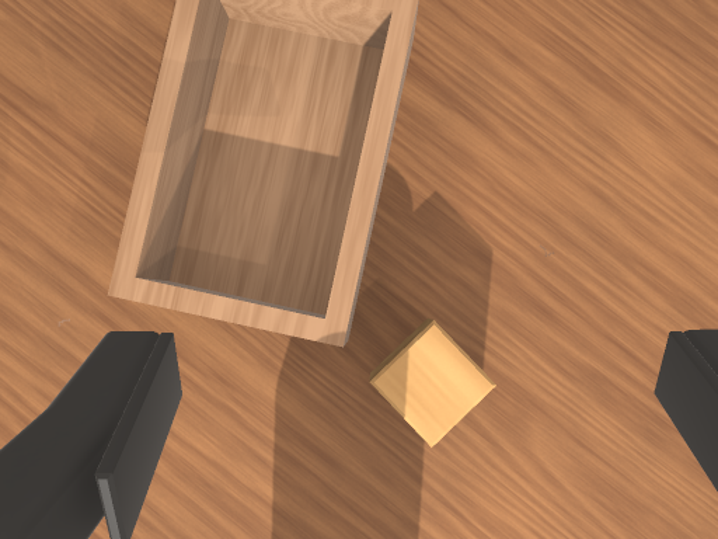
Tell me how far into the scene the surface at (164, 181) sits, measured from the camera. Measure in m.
0.202 metres, roughly.

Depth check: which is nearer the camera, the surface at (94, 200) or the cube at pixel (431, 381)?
Looks like the cube at pixel (431, 381).

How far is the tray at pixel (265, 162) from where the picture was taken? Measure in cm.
That's 22.8 centimetres.

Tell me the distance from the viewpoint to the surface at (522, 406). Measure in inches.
The depth is 8.9 inches.

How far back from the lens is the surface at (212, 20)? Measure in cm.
It's 21.4 centimetres away.

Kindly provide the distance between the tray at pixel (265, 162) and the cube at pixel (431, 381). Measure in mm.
93 millimetres or so.

